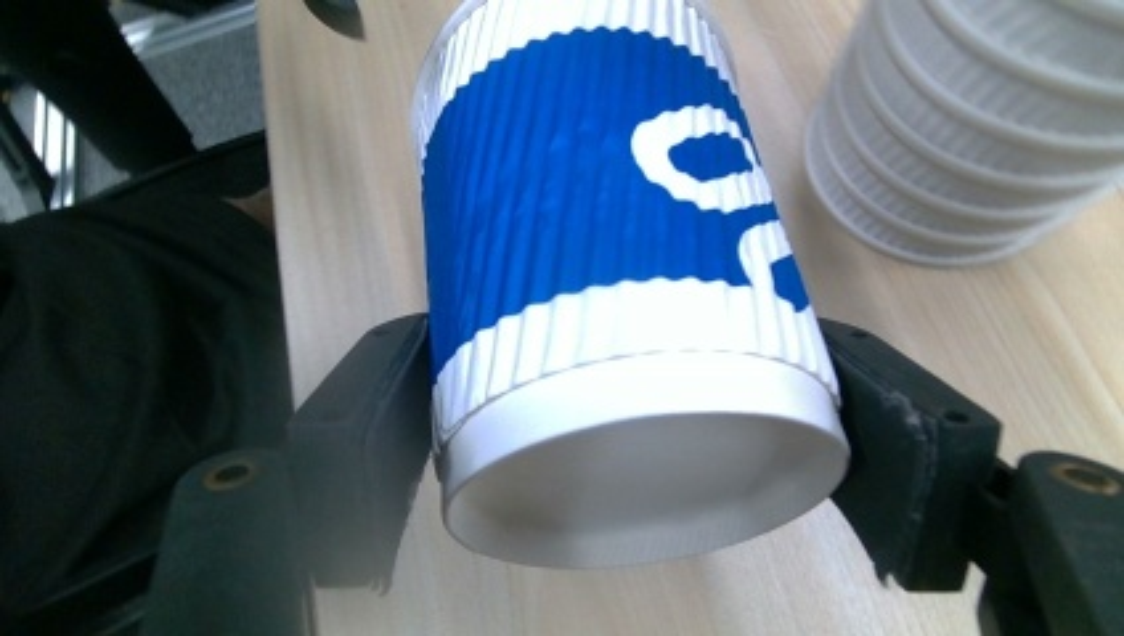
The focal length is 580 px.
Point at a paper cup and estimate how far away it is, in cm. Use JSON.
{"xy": [642, 443], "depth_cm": 5.8}
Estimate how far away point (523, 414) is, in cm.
5.7
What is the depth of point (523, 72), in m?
0.078
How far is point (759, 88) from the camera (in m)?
0.201
